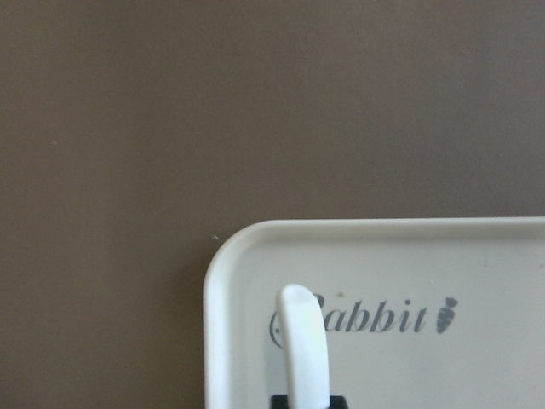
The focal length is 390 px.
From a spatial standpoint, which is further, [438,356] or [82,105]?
[82,105]

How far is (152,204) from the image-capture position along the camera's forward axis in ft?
0.661

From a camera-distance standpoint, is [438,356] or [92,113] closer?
[438,356]

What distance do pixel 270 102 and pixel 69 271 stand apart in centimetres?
13.5

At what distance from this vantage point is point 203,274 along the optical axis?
0.198m

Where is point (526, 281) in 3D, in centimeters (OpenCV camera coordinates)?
(11.7, 3.6, 18.2)

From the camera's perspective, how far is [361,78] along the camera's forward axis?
193mm

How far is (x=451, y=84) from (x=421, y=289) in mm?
99

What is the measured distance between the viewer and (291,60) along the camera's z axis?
7.72 inches

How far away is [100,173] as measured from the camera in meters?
0.204

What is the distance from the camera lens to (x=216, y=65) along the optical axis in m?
0.200

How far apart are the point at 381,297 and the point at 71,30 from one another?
8.26 inches

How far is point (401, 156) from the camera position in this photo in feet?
0.625

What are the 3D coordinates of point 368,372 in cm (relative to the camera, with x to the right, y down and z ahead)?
(4.5, 8.1, 18.7)

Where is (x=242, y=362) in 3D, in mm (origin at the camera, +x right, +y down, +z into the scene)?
(-15, 78, 192)

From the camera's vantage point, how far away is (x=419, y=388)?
0.185 meters

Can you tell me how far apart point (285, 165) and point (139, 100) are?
83 millimetres

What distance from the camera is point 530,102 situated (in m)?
0.185

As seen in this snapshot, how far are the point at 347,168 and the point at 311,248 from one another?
0.141 feet

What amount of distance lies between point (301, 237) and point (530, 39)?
0.472 ft
